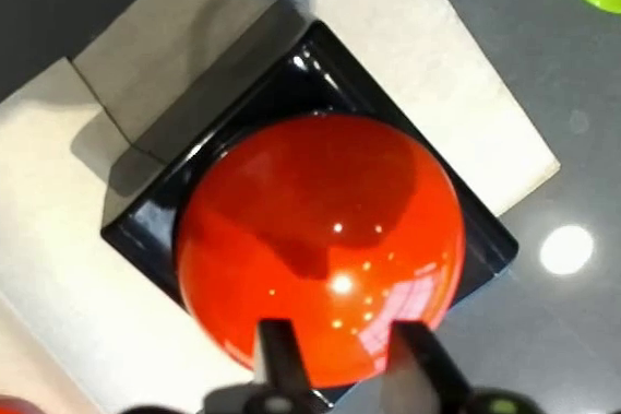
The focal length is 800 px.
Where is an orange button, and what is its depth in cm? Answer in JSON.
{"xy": [322, 233], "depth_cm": 21.7}
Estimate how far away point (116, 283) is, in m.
0.343
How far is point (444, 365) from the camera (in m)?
0.145
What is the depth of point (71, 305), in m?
0.345
